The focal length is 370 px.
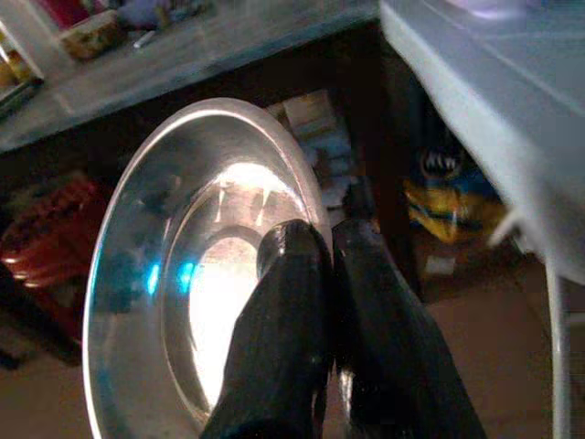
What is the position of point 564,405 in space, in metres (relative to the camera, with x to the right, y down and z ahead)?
(0.460, 0.322, 0.624)

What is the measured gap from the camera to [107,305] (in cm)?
17.9

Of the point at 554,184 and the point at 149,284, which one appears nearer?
the point at 554,184

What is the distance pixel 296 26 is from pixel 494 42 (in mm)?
301

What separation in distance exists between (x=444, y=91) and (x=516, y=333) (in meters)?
0.719

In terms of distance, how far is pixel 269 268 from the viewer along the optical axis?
76mm

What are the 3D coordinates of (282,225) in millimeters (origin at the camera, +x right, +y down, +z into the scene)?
(-3, 2, 90)

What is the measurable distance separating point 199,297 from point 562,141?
17.1 cm

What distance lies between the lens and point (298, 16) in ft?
1.695

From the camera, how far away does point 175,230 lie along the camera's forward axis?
0.599 ft

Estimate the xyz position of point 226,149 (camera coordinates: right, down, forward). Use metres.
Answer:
(-0.028, -0.028, 0.152)

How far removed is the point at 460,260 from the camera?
3.032 feet

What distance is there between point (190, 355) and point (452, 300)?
82.4 centimetres

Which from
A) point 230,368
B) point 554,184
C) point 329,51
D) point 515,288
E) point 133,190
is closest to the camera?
point 230,368

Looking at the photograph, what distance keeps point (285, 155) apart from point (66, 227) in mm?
937

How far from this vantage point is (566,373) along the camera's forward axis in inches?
25.67

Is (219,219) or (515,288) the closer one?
(219,219)

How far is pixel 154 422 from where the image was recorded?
163 mm

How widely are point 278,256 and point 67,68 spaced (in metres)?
1.110

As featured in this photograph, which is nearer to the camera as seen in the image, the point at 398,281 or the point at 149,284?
the point at 398,281

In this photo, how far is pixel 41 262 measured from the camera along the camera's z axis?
851mm

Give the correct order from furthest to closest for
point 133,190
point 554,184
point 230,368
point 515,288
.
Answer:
point 515,288
point 133,190
point 554,184
point 230,368

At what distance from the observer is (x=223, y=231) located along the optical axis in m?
0.167
